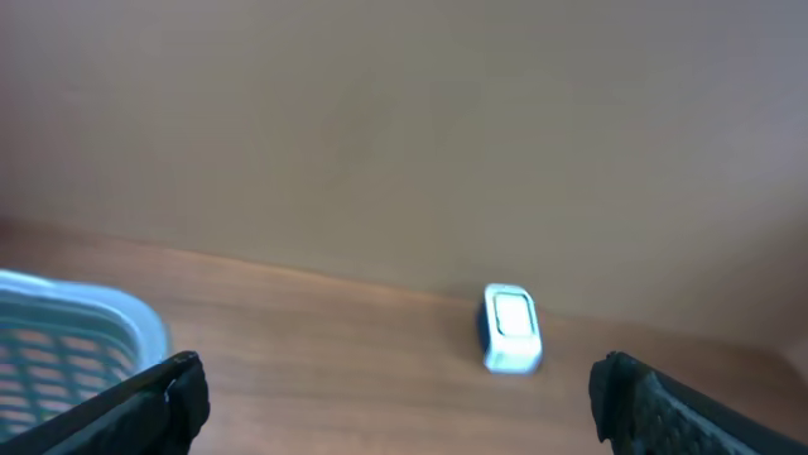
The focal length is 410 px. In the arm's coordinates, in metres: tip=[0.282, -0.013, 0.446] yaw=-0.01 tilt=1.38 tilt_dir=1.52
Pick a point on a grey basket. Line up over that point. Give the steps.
Grey basket: pixel (82, 334)
Where the gripper would land: below the image
Error right in the image ≈ -0.193 m
Error up in the image ≈ 0.136 m
Image right, in the arm's axes = (cos(yaw), sin(yaw)) = (cos(-0.01), sin(-0.01)) = (1.000, -0.010)
Image up, in the arm's axes = (-sin(yaw), cos(yaw)) = (0.010, 1.000)
Move = error right * image right + error up * image up = -0.193 * (1.000, -0.010) + 0.136 * (0.010, 1.000) = (-0.192, 0.138) m
Goal = tip + move = (0.282, -0.013) + (-0.192, 0.138) = (0.090, 0.125) m
Length of the move = sqrt((-0.192)^2 + 0.138^2) = 0.236 m
Already lined up (within 0.02 m)? 0.236 >= 0.02, so no
